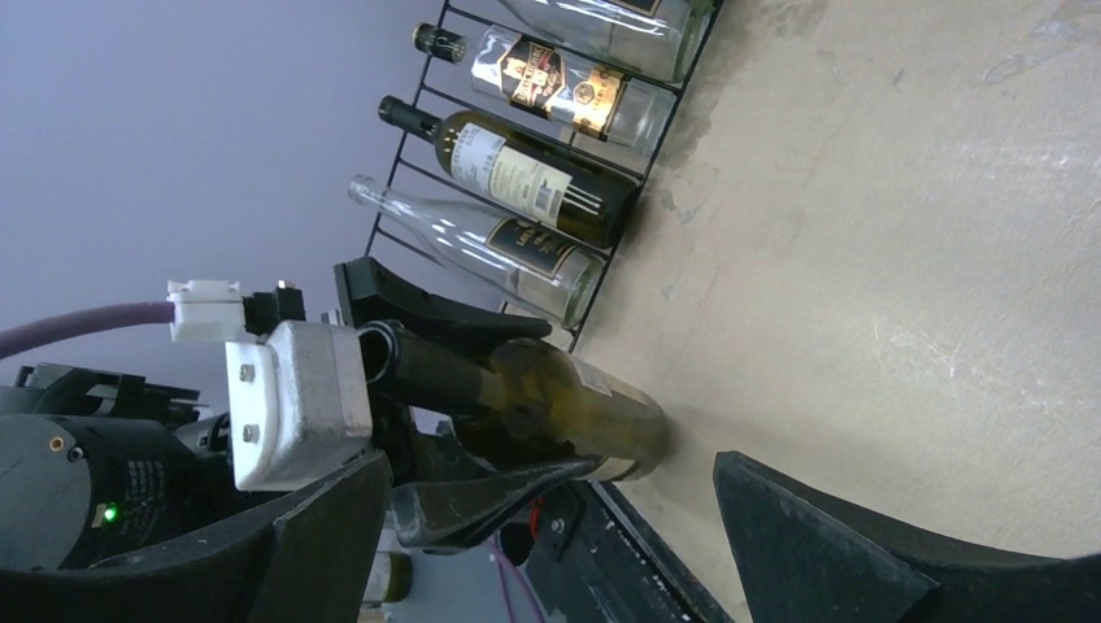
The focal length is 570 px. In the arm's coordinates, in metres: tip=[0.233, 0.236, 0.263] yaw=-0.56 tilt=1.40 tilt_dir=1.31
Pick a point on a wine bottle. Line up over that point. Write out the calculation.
Wine bottle: at (525, 171)
Going straight down, the gripper lands at: (1002, 523)
Error right in the image ≈ -0.238 m
Error up in the image ≈ 0.342 m
Image right, in the arm's axes = (cos(yaw), sin(yaw)) = (cos(-0.56), sin(-0.56)) = (0.847, -0.531)
Image up, in the arm's axes = (-sin(yaw), cos(yaw)) = (0.531, 0.847)
Move = error right · image right + error up · image up = -0.238 · (0.847, -0.531) + 0.342 · (0.531, 0.847) = (-0.020, 0.416) m
Goal = tip + move = (0.233, 0.236) + (-0.020, 0.416) = (0.213, 0.652) m
Length of the move = √((-0.020)² + 0.416²) = 0.416 m
Lined up before the move (within 0.02 m)? 0.416 ≥ 0.02, so no
